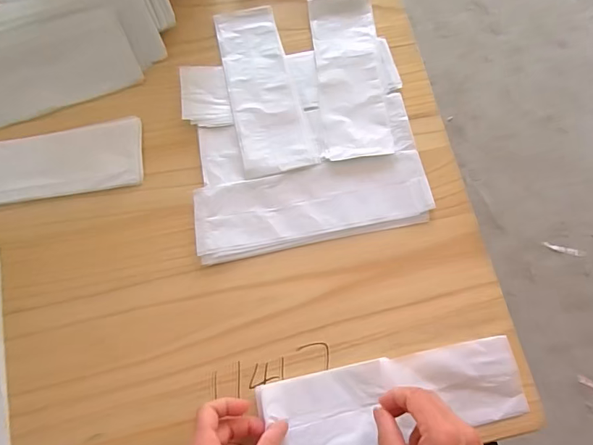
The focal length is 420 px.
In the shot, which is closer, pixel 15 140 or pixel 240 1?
pixel 15 140

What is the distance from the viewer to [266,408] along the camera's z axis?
0.404 m

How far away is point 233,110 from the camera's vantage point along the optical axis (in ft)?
1.669

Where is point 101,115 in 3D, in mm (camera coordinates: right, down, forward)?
(-232, -130, 524)

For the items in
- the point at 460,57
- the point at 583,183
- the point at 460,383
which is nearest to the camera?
the point at 460,383

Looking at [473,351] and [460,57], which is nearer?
[473,351]

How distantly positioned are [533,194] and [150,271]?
2.791ft

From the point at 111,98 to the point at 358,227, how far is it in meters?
0.343

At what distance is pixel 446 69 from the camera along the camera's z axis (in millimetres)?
1035

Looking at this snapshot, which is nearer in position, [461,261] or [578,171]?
[461,261]

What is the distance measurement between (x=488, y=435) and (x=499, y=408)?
2.7 cm

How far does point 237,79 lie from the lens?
0.526 metres

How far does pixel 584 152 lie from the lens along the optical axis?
0.940 metres

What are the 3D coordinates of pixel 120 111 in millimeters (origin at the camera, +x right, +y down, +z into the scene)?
(-211, -135, 525)

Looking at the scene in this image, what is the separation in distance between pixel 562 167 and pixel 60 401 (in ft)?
3.428

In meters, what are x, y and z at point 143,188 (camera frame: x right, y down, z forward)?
(-0.172, -0.039, 0.494)

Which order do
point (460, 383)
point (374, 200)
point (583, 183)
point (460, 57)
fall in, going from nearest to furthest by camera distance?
1. point (460, 383)
2. point (374, 200)
3. point (583, 183)
4. point (460, 57)

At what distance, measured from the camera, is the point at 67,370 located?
0.447 m

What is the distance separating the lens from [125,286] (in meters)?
0.476

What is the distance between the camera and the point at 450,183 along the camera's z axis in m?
0.471

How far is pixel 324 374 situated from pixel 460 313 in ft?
0.500

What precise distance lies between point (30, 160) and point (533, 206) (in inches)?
37.44

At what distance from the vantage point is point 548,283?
2.919ft
